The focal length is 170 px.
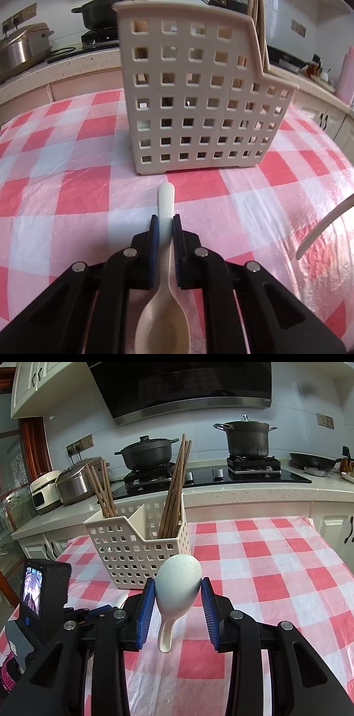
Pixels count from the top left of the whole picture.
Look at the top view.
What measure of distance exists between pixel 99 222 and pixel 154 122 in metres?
0.09

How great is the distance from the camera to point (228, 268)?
0.07m

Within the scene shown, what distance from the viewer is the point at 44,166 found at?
6.38 inches

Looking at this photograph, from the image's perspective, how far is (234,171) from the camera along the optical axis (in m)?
0.18

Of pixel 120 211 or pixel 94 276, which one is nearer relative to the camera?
pixel 94 276

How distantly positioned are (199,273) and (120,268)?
0.04 meters

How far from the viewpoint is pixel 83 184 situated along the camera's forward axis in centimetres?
15.0

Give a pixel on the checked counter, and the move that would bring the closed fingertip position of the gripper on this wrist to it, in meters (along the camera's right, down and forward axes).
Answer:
(30,190), offset (-0.156, -0.021, 0.007)

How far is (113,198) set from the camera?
5.67 inches

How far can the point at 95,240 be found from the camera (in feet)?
0.38

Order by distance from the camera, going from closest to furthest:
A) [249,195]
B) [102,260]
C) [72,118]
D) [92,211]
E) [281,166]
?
[102,260] → [92,211] → [249,195] → [281,166] → [72,118]

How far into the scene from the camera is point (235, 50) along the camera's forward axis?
0.08m

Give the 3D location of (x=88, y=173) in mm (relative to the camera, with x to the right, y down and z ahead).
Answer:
(-94, -4, 161)

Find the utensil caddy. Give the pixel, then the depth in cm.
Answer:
(193,101), 11.2 cm

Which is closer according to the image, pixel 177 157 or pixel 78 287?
pixel 78 287

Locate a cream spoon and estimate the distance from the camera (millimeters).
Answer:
[166,261], 107 millimeters

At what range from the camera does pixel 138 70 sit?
87mm

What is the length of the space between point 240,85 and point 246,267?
0.386 feet

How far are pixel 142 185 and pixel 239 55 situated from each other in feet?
0.45

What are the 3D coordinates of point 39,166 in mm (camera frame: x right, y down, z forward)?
(-175, -14, 161)
